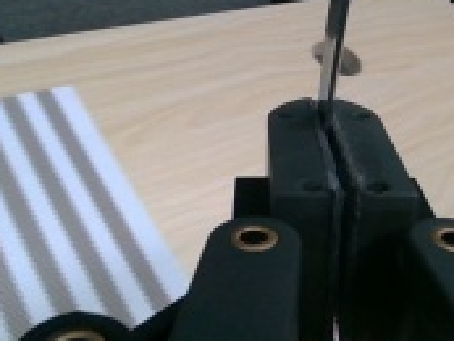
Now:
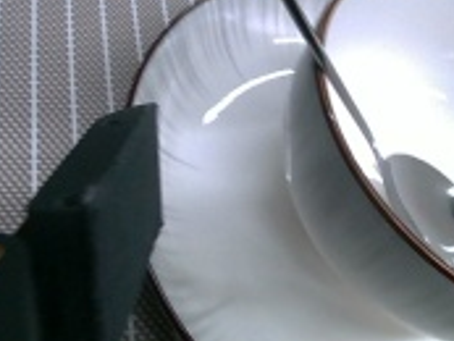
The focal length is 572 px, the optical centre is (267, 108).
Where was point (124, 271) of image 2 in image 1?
on the gripper
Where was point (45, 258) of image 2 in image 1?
on the gripper
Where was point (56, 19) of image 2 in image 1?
out of view
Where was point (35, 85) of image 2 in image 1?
out of view
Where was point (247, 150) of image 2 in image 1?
out of view
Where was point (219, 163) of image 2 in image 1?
out of view
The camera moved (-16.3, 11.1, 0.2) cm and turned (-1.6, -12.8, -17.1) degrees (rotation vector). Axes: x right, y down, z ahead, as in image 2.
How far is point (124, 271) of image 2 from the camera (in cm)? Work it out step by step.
Match in image 1: it moves with the camera, so can't triangulate
Depth ≈ 7.9 cm
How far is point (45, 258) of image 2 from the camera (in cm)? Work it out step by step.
Match in image 1: it moves with the camera, so can't triangulate
Depth ≈ 6.8 cm
